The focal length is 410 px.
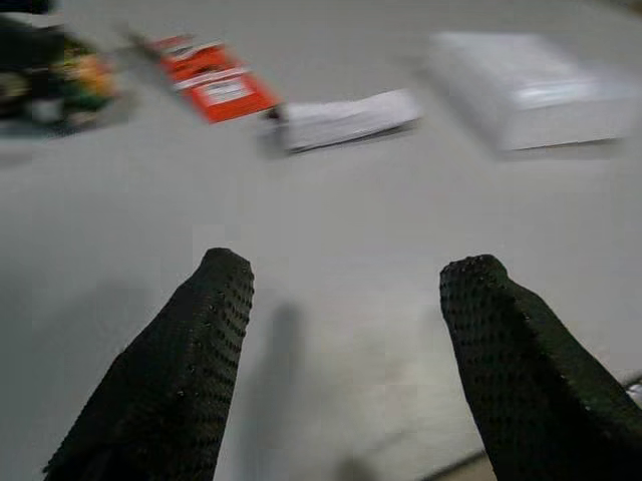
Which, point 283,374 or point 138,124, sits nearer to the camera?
point 283,374

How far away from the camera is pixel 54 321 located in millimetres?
146

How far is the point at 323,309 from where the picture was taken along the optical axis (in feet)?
0.531

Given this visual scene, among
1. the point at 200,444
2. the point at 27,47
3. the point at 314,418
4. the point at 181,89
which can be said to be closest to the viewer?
the point at 200,444

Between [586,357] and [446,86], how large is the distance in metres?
0.297

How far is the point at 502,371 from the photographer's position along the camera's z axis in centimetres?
7.2

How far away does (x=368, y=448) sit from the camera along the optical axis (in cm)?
12.7

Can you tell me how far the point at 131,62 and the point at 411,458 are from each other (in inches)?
13.02

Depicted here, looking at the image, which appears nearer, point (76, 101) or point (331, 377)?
point (331, 377)

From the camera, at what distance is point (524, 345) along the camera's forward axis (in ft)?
0.219

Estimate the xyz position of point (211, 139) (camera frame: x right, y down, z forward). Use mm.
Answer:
(-65, -59, 246)

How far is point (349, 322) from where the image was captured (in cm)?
15.9

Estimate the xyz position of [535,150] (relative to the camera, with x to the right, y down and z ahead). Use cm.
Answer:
(14.4, -5.7, 26.9)

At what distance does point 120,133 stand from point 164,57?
0.094 m

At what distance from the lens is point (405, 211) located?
211mm

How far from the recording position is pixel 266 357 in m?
0.145

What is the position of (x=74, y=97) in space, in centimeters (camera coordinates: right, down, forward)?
(-13.6, -7.7, 22.6)

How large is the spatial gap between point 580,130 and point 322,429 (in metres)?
0.259

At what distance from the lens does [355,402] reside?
137mm

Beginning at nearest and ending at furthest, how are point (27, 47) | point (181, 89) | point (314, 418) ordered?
point (314, 418), point (27, 47), point (181, 89)

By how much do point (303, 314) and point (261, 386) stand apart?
3.3cm

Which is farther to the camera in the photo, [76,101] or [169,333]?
[76,101]

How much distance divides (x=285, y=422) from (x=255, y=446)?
0.012 m
